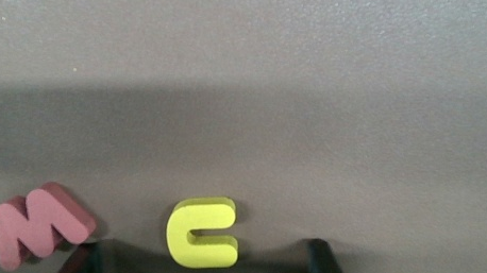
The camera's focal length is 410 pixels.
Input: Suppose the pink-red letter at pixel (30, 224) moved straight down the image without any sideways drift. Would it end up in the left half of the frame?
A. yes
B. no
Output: A. yes
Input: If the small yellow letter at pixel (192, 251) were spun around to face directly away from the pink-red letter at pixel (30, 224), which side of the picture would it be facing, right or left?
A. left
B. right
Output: B. right
